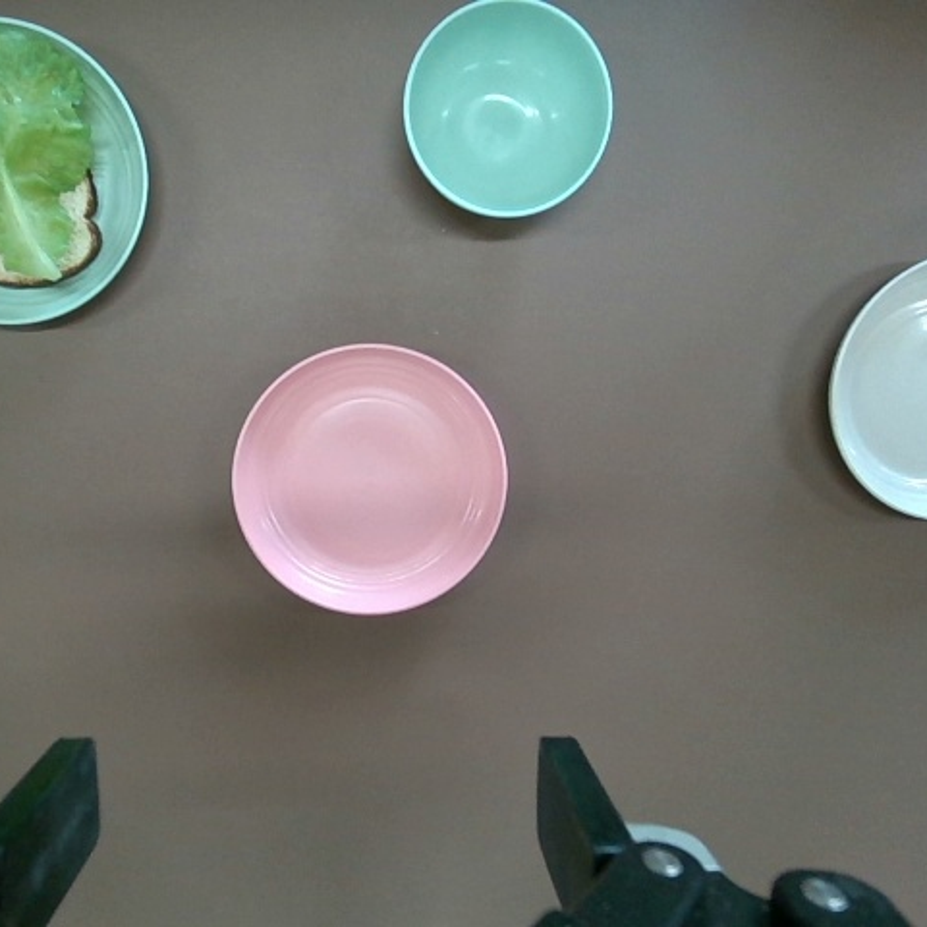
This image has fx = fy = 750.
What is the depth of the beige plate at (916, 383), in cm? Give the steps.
True size ≈ 17.4 cm
Opposite edges: (903, 271), (903, 512)
Size in pixels = 512 − 271 = 241 px
Distance from the camera = focal length × true size ÷ size in pixels = 750 × 17.4 ÷ 241 = 54.1 cm
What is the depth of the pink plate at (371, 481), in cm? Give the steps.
True size ≈ 19.8 cm
Opposite edges: (232, 479), (506, 479)
Size in pixels = 506 − 232 = 274 px
Distance from the camera = focal length × true size ÷ size in pixels = 750 × 19.8 ÷ 274 = 54.2 cm
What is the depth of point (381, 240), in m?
0.538
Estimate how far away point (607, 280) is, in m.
0.544
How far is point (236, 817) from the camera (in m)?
0.603
